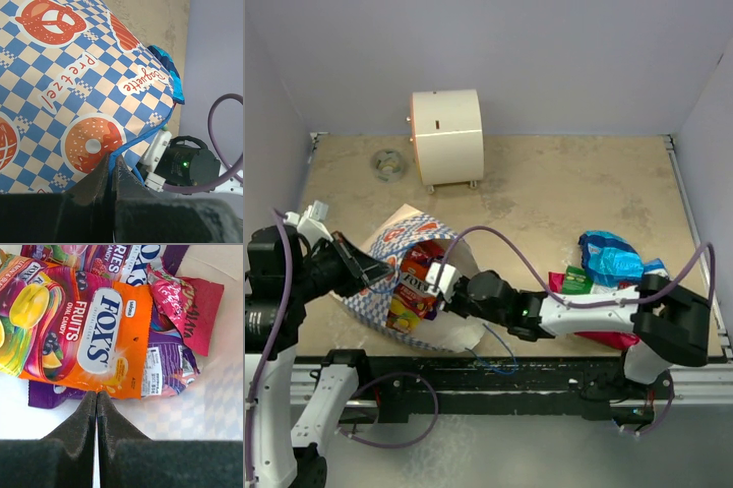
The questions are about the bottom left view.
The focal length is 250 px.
* **lens-to-pink packet near (188, 308) distance:** 27.1 centimetres
* **the surface at (39, 413) observed depth:** 24.6 centimetres
* **farther of the surface at (175, 435) and the surface at (217, 446):** The surface at (175, 435)
* **the surface at (228, 254) z distance from camera:** 27.7 centimetres
* **range to the surface at (241, 300):** 27.2 centimetres
* **measured depth of the surface at (40, 255):** 26.9 centimetres
